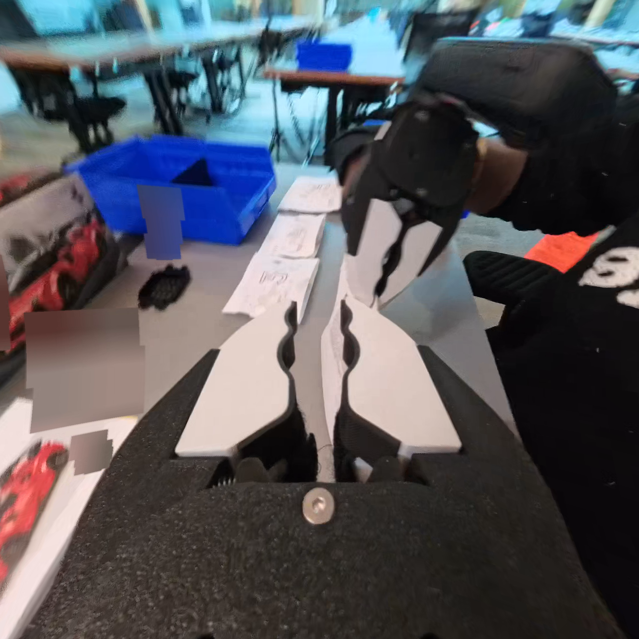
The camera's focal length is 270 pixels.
Along the camera's viewing axis, the point at [306, 338] is 13.6 in out.
As the crow flies, the point at [62, 503] to the point at [92, 272] is 11.2 in.
The vector from the point at [258, 227] to the point at [165, 32] has a length of 159.4 in.
The range from the camera to the point at [427, 250] is 8.2 in.
